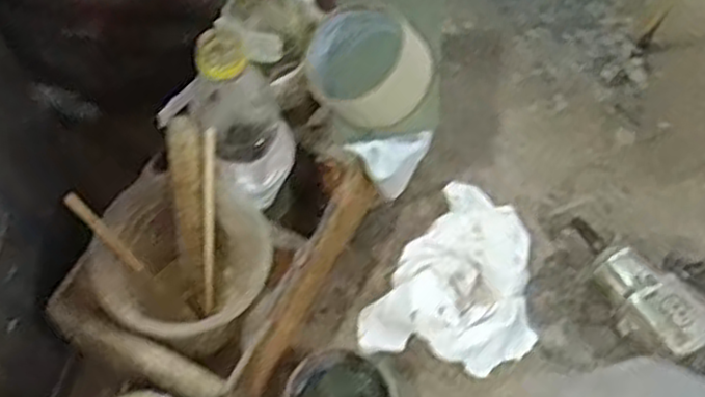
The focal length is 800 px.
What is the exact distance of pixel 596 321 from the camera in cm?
66.0

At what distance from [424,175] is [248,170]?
8.48 inches

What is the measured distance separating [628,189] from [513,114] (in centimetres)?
12.7

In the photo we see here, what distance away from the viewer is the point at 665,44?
0.82 m

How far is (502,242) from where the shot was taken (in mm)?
672

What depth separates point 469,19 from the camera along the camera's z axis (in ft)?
2.72

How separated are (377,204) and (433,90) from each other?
160 millimetres

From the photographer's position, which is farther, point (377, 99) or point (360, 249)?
point (360, 249)

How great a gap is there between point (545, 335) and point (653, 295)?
0.299ft

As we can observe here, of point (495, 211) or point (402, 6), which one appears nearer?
point (402, 6)

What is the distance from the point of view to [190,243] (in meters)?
0.56

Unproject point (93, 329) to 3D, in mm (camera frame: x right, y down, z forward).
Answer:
(-173, 88, 532)

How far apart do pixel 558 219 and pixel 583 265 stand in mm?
50

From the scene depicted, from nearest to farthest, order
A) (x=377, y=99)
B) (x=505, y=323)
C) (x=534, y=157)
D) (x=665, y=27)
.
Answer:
(x=377, y=99), (x=505, y=323), (x=534, y=157), (x=665, y=27)

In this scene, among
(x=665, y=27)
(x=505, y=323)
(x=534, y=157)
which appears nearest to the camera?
(x=505, y=323)

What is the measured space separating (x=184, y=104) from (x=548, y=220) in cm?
35.0

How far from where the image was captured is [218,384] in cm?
52.1

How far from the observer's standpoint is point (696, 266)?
677mm

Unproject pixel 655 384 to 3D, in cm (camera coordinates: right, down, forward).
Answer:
(11.8, 7.2, 30.9)

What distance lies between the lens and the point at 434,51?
0.60 metres

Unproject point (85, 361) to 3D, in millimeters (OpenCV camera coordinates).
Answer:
(-206, 125, 613)

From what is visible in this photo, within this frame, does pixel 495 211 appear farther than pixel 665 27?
No

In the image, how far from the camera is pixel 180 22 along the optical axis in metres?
0.67
